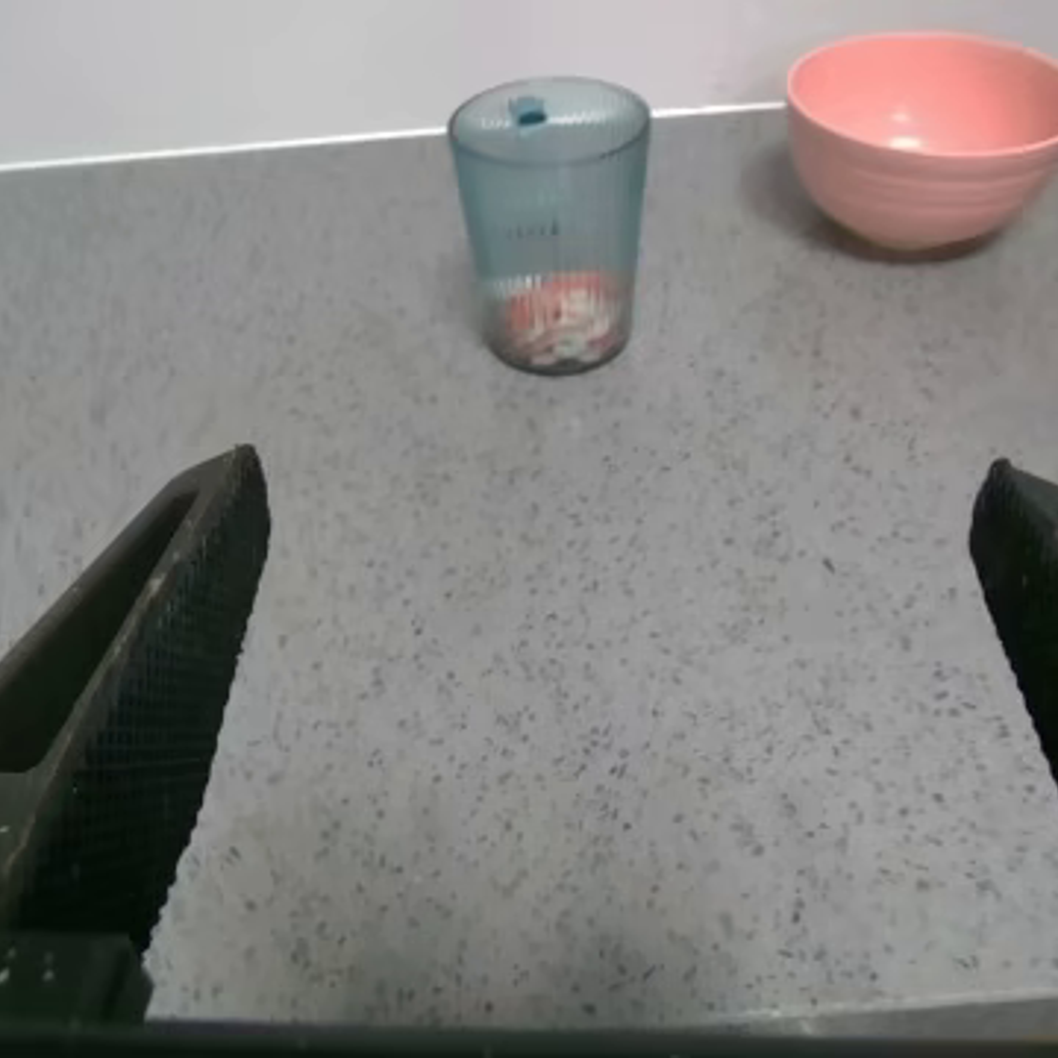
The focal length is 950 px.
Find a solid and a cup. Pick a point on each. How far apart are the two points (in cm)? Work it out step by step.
Solid: pixel (553, 312), depth ≈ 42.3 cm
Cup: pixel (551, 180), depth ≈ 37.3 cm
Gap in the image plane ≈ 4.1 cm
Depth gap = 42.3 − 37.3 = 5.0 cm
Total distance = √(gap in the image plane² + depth gap²) = √(4.1² + 5.0²) = 6.5 cm
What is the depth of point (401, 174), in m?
0.60
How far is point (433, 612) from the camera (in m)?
0.35
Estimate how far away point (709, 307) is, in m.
0.48
